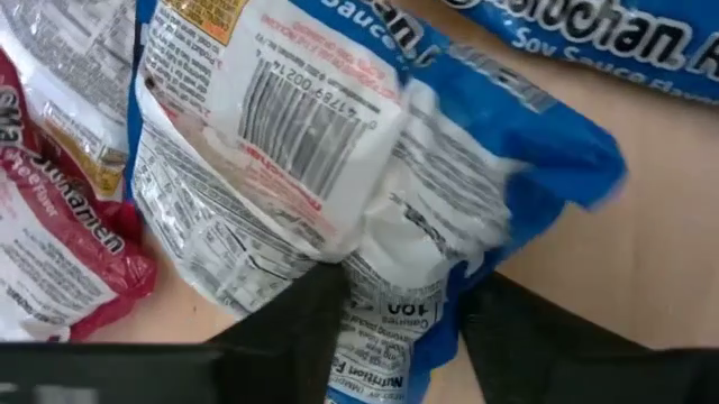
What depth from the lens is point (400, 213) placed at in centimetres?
8.0

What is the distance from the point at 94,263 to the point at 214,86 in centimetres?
10.8

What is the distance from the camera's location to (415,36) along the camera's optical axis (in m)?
0.083

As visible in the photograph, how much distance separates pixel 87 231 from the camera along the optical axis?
5.80 inches

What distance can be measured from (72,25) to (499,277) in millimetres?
158

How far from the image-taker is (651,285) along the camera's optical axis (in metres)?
0.096

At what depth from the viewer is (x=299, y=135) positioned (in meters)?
0.083

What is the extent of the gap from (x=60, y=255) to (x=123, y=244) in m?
0.023

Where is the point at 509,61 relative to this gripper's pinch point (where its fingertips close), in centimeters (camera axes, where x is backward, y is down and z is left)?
(-0.1, -6.3, -3.5)

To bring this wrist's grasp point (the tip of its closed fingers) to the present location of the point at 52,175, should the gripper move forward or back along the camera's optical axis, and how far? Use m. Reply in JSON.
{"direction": "forward", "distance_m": 0.037}

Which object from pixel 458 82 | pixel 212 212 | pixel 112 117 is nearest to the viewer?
pixel 458 82

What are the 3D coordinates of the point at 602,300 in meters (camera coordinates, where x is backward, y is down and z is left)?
(-0.100, 0.026, -0.066)

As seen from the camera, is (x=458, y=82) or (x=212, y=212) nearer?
(x=458, y=82)

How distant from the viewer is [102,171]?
5.80 inches

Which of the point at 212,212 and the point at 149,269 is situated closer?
the point at 212,212

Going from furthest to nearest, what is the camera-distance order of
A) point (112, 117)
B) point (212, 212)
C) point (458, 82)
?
point (112, 117), point (212, 212), point (458, 82)

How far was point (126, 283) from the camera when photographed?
0.149 meters

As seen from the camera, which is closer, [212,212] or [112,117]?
[212,212]

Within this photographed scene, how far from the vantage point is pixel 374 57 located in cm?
7.7

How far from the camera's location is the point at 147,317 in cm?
15.7

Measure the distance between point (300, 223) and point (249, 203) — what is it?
14 millimetres

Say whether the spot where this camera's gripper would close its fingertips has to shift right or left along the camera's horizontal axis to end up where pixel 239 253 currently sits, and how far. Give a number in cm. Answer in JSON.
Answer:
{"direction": "left", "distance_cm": 4.3}

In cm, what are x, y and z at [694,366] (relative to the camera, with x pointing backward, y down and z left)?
(-3.6, 1.6, -3.3)

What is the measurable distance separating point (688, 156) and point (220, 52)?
121mm

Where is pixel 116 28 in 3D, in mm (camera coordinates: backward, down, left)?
(-125, -62, 86)

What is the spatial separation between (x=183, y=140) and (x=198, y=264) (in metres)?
0.035

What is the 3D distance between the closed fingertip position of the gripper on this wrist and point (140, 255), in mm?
112
